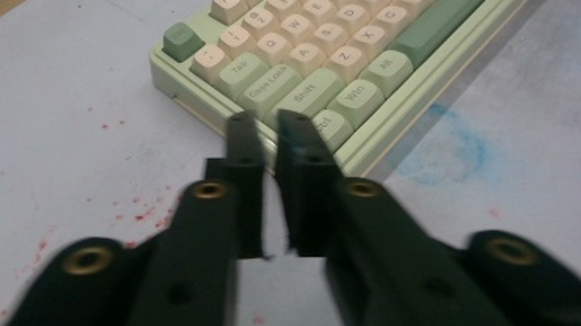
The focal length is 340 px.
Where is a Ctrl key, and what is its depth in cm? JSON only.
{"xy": [182, 41], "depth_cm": 19.1}
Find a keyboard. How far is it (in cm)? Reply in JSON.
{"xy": [336, 47], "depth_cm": 17.8}
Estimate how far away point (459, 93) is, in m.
0.179
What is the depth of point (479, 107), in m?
0.172
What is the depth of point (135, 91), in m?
0.234
